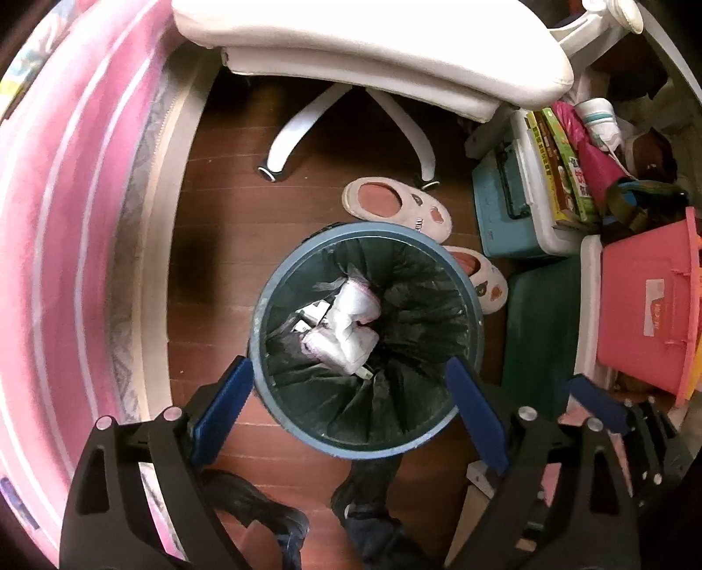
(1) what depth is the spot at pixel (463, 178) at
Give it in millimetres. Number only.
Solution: 664
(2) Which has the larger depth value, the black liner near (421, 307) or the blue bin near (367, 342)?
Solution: blue bin
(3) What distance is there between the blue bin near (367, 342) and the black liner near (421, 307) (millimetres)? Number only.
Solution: 159
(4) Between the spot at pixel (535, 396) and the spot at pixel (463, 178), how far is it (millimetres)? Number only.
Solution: 590
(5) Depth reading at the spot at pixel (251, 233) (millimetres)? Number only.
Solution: 571
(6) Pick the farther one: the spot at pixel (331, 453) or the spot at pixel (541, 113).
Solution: spot at pixel (541, 113)
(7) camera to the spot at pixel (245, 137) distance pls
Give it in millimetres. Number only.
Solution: 586
